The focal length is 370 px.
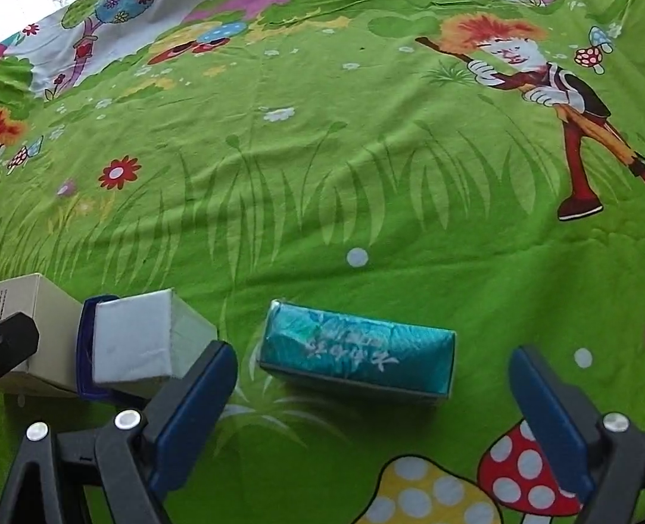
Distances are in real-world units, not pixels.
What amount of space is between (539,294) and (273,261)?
131 millimetres

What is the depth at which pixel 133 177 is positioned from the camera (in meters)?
0.230

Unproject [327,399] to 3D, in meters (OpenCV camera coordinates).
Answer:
(0.001, 0.058, 0.148)

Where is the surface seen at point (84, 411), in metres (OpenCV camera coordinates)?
(-0.132, 0.081, 0.157)

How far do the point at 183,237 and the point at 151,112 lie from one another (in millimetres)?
145

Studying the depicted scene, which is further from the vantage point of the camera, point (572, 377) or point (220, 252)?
point (220, 252)

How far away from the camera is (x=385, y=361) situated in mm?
120

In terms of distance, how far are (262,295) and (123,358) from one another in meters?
0.074

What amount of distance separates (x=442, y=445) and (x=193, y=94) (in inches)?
11.73

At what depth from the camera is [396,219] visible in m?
0.184

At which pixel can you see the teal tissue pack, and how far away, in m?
(360,348), 0.123 m

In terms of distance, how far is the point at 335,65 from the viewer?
26.0 cm

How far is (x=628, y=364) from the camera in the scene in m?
0.127

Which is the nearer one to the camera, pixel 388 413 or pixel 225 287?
pixel 388 413

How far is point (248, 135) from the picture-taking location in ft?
0.756

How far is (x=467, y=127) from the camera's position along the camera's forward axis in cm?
21.0

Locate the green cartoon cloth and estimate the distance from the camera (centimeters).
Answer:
[368, 170], 20.1 centimeters

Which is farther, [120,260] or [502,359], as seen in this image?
[120,260]

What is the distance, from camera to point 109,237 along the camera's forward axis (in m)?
0.207
